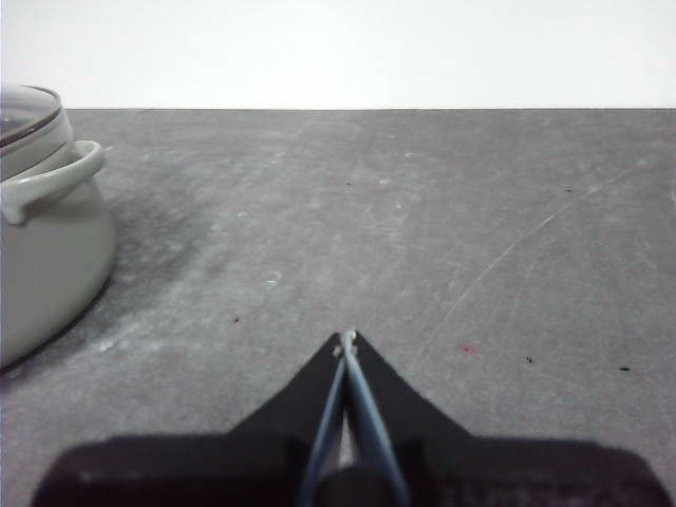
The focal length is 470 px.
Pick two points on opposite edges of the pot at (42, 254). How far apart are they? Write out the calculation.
True size ≈ 16.7 cm
Opposite edges: (58, 95), (58, 334)
Size in the image = 334 - 95 = 239 px
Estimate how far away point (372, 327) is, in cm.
32.1
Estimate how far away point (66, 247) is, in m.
0.304
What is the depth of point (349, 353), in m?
0.112
